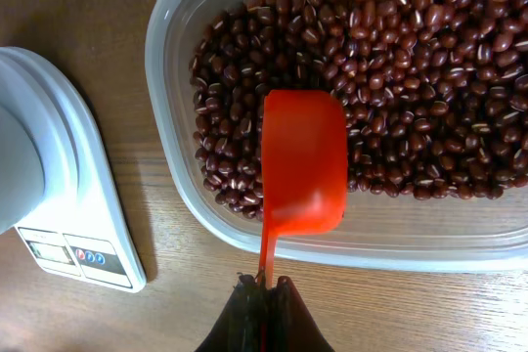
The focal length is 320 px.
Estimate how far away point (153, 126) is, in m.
0.238
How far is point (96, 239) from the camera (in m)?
0.278
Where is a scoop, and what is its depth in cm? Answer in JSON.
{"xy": [305, 136], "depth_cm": 10.4}
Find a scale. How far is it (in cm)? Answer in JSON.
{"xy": [74, 235], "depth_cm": 29.2}
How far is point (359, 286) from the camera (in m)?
0.212
